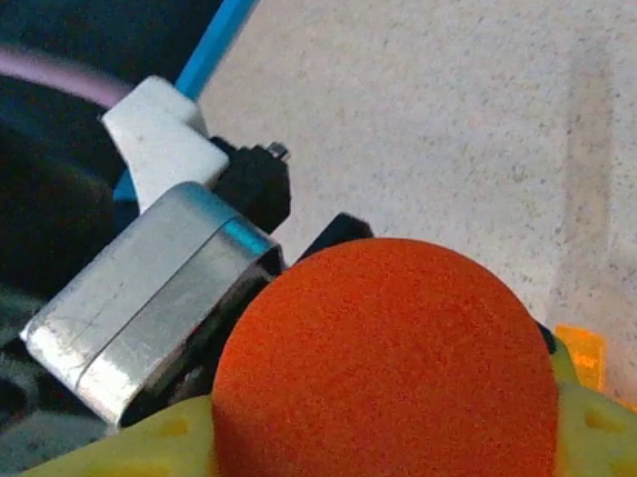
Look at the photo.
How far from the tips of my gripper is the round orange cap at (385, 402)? approx 1.8 cm
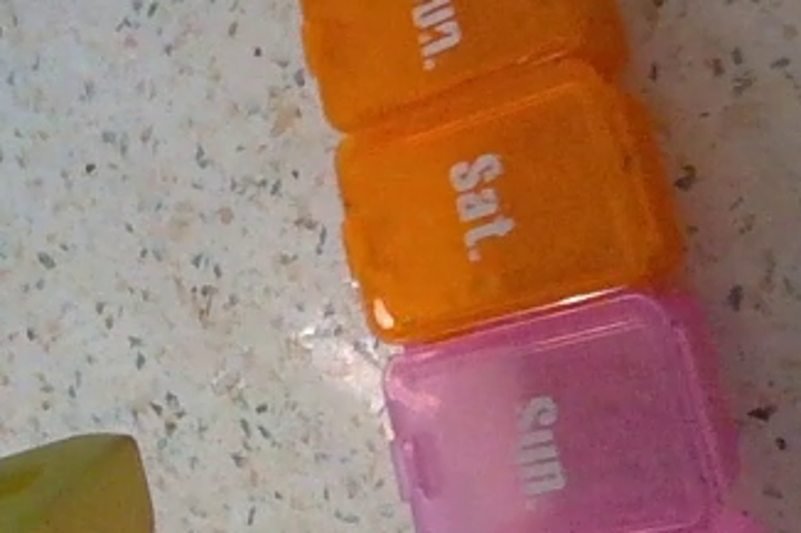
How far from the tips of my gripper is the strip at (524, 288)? approx 2.9 cm
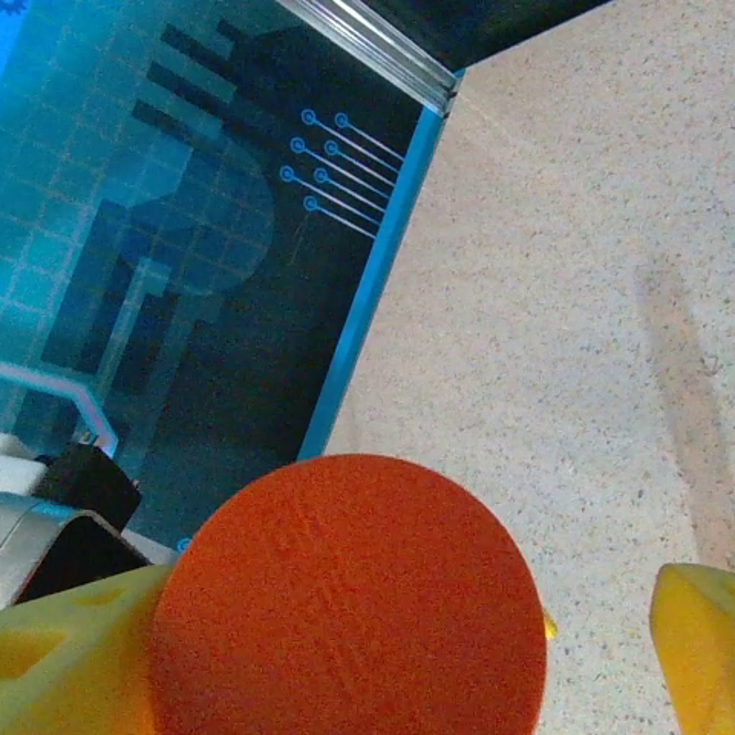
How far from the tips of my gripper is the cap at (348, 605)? approx 1.8 cm
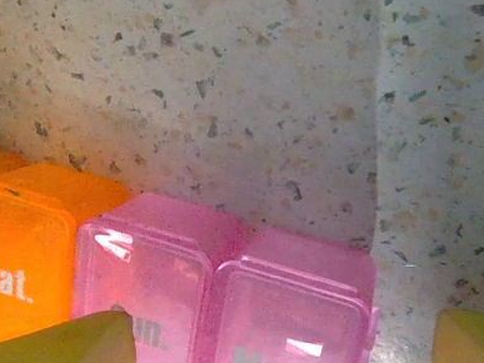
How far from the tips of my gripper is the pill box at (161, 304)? approx 2.3 cm
